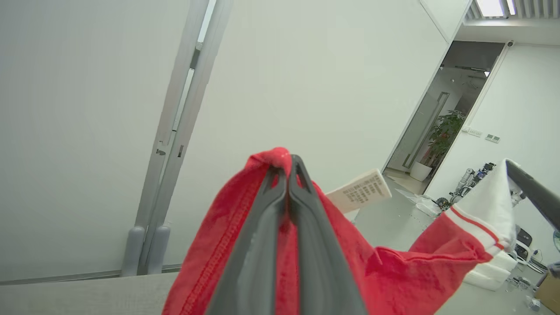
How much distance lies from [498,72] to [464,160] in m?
1.513

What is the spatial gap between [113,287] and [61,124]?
13.43 inches

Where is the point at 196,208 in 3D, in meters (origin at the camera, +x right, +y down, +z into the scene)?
(-0.256, 0.178, 0.656)

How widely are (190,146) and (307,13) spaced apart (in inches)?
18.87

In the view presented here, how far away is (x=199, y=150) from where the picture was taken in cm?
58.5

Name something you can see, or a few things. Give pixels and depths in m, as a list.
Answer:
- pale wall (87, 109): 0.430 m

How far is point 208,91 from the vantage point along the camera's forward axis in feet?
1.758

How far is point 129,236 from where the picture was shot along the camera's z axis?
57.9cm

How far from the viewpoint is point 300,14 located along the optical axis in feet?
1.861

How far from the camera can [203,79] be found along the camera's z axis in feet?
1.706

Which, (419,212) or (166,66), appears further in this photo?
(419,212)

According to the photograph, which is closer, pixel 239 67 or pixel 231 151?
pixel 239 67

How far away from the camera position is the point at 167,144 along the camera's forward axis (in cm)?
54.0

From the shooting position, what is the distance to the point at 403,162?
15.958 feet

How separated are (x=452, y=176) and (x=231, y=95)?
4.441m

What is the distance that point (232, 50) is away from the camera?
1.714ft

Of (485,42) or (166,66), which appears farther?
(485,42)

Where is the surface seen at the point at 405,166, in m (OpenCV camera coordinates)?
(2.910, 0.371, 4.891)
